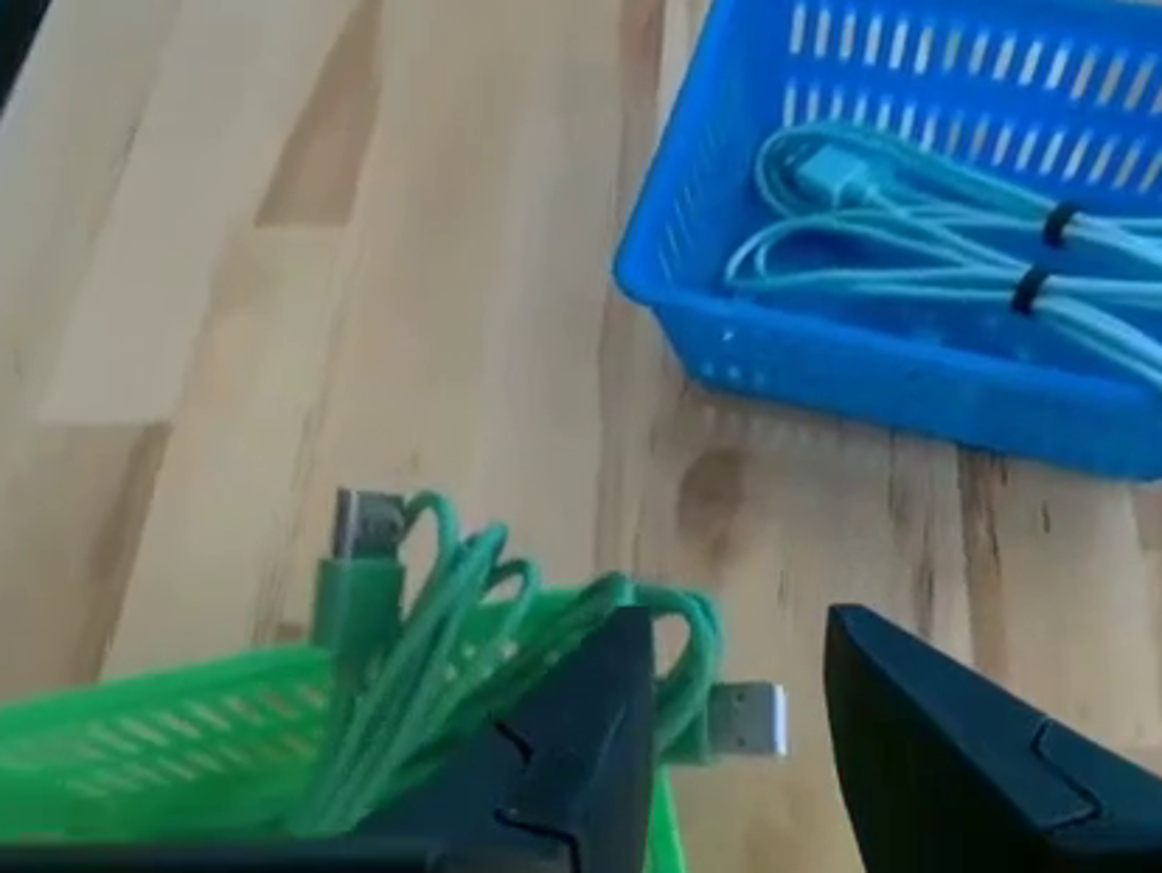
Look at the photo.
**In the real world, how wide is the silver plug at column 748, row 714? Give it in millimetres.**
13

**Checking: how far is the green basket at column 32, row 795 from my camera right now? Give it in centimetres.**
19.7

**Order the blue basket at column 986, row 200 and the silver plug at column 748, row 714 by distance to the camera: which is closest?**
silver plug

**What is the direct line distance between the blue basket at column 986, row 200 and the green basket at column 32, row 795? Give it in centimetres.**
26.9

